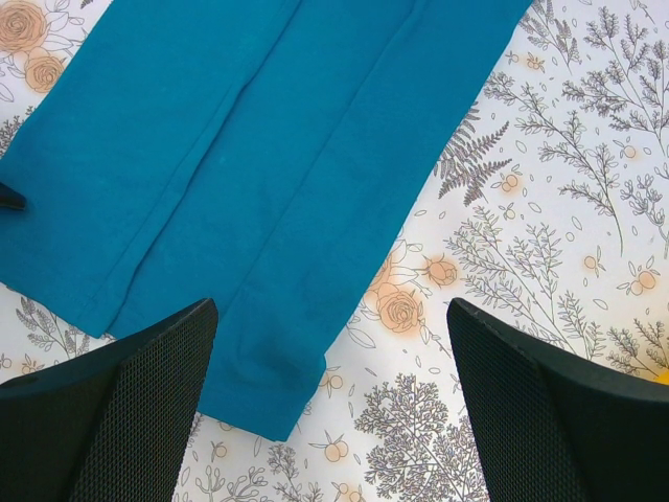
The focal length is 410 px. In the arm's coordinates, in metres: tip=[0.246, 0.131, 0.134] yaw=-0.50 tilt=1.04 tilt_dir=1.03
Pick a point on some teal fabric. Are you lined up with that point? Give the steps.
Teal fabric: pixel (226, 151)
Where the gripper would land if it went straight down: (321, 315)
Offset right in the picture ~ -0.065 m
Offset up in the picture ~ 0.110 m
Picture right, in the arm's axes = (cos(yaw), sin(yaw)) = (cos(-0.50), sin(-0.50)) = (0.878, -0.479)
Picture up, in the arm's axes = (-sin(yaw), cos(yaw)) = (0.479, 0.878)
Move = offset right * picture right + offset up * picture up = -0.065 * (0.878, -0.479) + 0.110 * (0.479, 0.878) = (-0.004, 0.128) m
New position = tip + move = (0.246, 0.131) + (-0.004, 0.128) = (0.242, 0.259) m
Distance to move = sqrt((-0.004)**2 + 0.128**2) = 0.128 m
Lined up (within 0.02 m)? 0.128 >= 0.02, so no
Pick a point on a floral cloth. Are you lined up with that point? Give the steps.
Floral cloth: pixel (535, 222)
Where the gripper would land if it went straight down: (321, 315)
Offset right in the picture ~ 0.150 m
Offset up in the picture ~ 0.065 m
Picture right, in the arm's axes = (cos(yaw), sin(yaw)) = (cos(-0.50), sin(-0.50)) = (0.878, -0.479)
Picture up, in the arm's axes = (-sin(yaw), cos(yaw)) = (0.479, 0.878)
Move = offset right * picture right + offset up * picture up = 0.150 * (0.878, -0.479) + 0.065 * (0.479, 0.878) = (0.163, -0.015) m
New position = tip + move = (0.246, 0.131) + (0.163, -0.015) = (0.409, 0.116) m
Distance to move = sqrt(0.163**2 + (-0.015)**2) = 0.164 m
Lined up (within 0.02 m)? 0.164 >= 0.02, so no
